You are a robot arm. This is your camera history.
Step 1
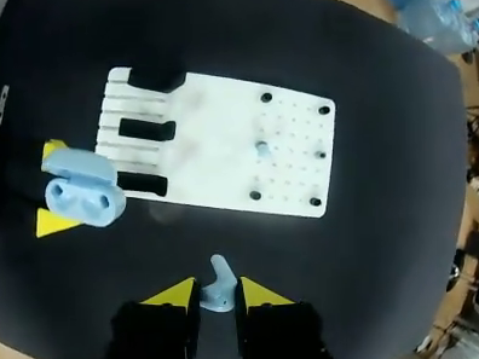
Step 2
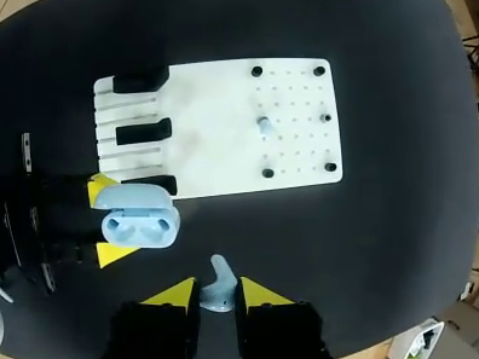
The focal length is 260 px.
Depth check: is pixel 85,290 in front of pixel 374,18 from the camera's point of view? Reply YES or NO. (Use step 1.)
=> YES
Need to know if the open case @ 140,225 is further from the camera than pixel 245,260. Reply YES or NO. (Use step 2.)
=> NO
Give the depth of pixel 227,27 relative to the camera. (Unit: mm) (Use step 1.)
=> about 299 mm
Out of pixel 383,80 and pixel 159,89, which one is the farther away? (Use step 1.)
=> pixel 383,80
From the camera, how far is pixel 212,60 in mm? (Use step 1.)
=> about 297 mm
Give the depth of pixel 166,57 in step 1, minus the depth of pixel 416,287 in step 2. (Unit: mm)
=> -67 mm
